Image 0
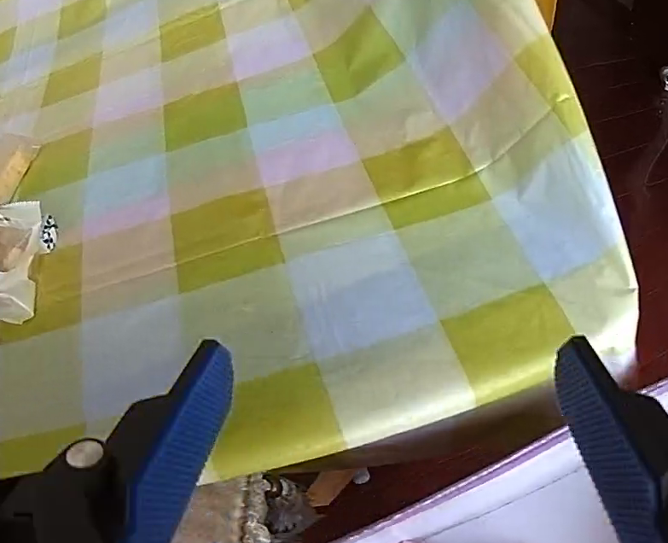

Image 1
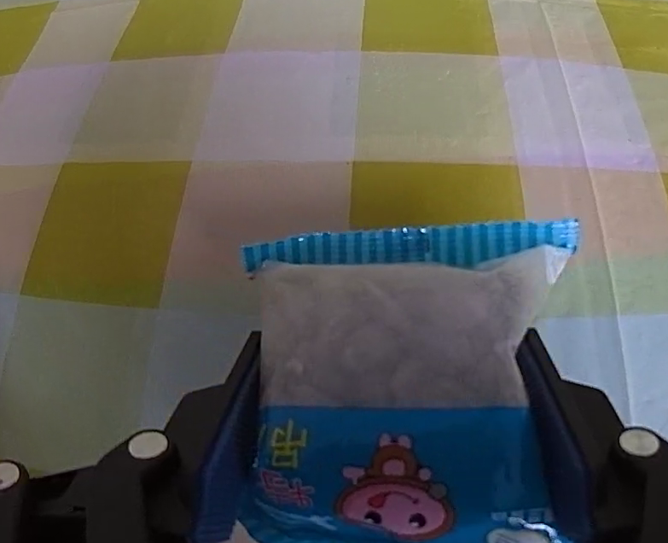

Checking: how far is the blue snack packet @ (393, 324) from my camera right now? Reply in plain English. From the viewpoint of this photo, the blue snack packet @ (393, 324) is 10.1 cm away.
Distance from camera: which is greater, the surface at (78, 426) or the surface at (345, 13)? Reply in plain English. Between the surface at (78, 426) and the surface at (345, 13), the more distant from the lens is the surface at (345, 13).
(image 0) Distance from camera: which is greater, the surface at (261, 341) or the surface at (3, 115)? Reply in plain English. Depth comparison of the surface at (261, 341) and the surface at (3, 115): the farther is the surface at (3, 115).
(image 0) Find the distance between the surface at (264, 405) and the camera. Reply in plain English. From where the picture was taken, the surface at (264, 405) is about 21.8 cm away.
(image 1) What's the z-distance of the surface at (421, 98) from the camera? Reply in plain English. The depth of the surface at (421, 98) is 18.5 cm.
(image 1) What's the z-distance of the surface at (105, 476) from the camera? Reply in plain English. The range from the camera to the surface at (105, 476) is 7.3 cm.
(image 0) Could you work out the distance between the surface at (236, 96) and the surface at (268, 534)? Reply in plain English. distance from the surface at (236, 96) to the surface at (268, 534) is roughly 27.2 cm
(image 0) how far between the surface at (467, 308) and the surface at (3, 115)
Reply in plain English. The Euclidean distance from the surface at (467, 308) to the surface at (3, 115) measures 40.5 cm.
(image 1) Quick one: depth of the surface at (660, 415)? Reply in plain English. Along the camera's viewing axis, the surface at (660, 415) is 12.9 cm out.
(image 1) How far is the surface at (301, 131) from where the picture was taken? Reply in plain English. The photo places the surface at (301, 131) at a depth of 18.3 cm.
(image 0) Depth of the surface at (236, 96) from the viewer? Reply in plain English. The surface at (236, 96) lies at roughly 34.3 cm from the camera.
